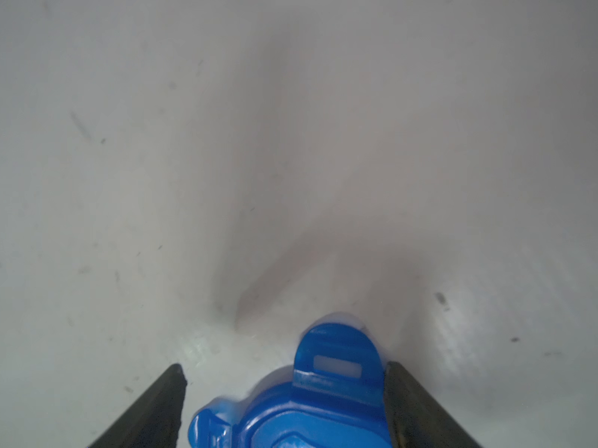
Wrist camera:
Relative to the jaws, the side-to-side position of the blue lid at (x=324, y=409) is 2 cm to the right.
